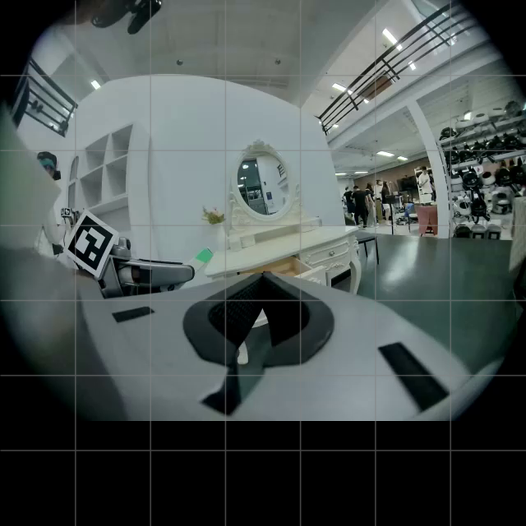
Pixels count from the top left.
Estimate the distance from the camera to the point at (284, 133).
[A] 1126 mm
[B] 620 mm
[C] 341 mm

A

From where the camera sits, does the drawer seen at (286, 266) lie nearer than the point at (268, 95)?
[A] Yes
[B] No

A

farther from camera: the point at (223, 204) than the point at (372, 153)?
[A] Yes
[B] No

B

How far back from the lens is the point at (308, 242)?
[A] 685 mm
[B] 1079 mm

A

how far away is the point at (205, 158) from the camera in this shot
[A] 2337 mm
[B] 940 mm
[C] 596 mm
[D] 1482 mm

B

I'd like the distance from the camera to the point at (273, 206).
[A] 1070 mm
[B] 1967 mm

A

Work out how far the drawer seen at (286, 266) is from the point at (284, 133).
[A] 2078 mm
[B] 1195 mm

B

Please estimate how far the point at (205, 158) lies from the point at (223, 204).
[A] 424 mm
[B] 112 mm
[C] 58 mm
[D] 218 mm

A

